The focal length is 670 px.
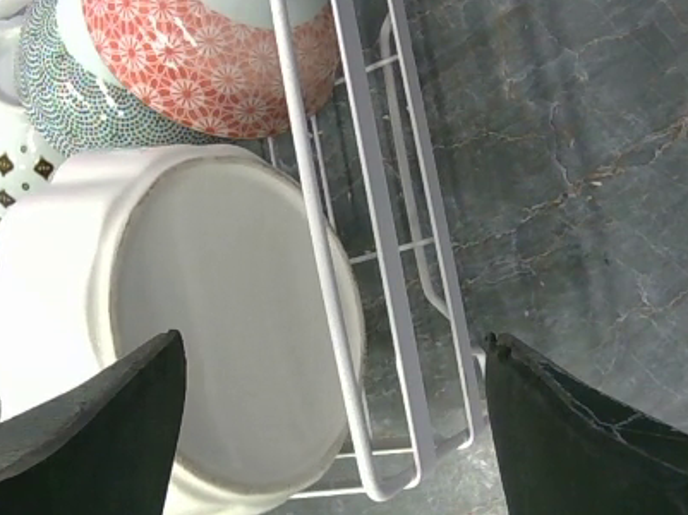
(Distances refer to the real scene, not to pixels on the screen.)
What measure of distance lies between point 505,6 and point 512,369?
0.810ft

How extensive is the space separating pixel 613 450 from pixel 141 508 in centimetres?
7.8

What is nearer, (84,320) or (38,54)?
(84,320)

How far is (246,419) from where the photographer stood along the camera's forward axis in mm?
196

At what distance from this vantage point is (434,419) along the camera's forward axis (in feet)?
1.109

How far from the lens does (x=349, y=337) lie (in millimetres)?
210

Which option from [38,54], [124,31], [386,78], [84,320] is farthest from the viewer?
[386,78]

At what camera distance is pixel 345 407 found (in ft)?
0.674

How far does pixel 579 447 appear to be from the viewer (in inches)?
3.59

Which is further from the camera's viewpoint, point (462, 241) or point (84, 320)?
point (462, 241)

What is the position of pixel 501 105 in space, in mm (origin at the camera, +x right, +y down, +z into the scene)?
(76, -73, 323)

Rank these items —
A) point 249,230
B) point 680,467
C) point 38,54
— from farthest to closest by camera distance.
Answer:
point 38,54 > point 249,230 > point 680,467

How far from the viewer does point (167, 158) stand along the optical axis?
0.198m

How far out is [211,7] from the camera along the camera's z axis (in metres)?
0.247

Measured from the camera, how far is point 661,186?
0.944ft

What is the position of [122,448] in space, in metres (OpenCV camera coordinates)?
(-0.035, 0.030, 0.105)

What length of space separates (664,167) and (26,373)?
0.845ft

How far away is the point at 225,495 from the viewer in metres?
0.186

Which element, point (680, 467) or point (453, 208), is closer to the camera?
point (680, 467)

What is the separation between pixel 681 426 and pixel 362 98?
0.630 feet

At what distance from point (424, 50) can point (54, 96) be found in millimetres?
179

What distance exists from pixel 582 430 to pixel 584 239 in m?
0.228

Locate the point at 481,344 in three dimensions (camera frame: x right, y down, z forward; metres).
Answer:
(0.067, 0.042, 0.326)
